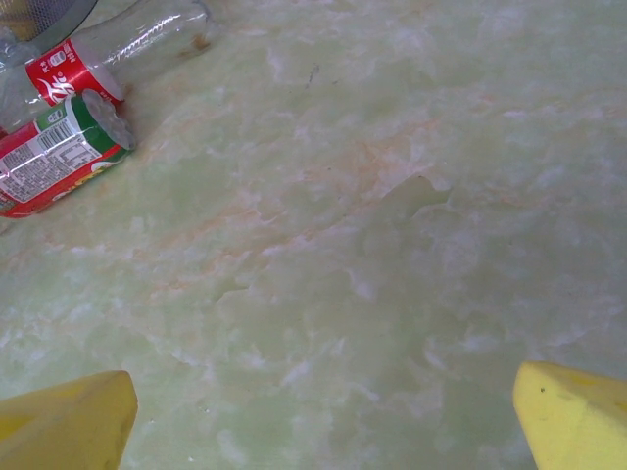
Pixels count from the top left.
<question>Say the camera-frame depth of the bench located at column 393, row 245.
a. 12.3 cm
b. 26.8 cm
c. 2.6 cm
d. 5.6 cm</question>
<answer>b</answer>
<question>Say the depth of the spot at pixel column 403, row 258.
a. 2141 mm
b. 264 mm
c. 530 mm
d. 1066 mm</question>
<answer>b</answer>
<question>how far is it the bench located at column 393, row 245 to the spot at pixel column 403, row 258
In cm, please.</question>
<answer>1.1 cm</answer>
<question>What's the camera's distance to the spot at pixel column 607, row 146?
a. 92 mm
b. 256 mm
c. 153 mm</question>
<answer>b</answer>
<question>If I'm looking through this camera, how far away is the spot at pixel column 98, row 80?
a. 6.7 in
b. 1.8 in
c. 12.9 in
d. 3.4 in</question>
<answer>c</answer>
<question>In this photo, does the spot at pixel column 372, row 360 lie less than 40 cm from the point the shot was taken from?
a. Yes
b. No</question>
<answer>a</answer>
